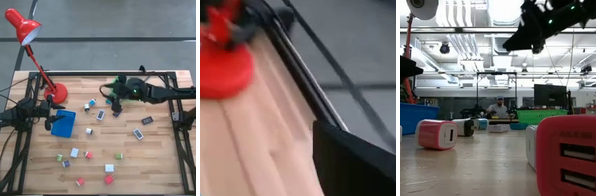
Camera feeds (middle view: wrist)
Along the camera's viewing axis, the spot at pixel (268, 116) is 44.5 cm out.
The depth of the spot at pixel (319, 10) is 270.1 cm.
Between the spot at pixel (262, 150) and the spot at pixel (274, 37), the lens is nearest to the spot at pixel (262, 150).
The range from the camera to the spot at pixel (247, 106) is 44.4 cm.
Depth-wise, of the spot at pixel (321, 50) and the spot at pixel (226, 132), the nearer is the spot at pixel (226, 132).
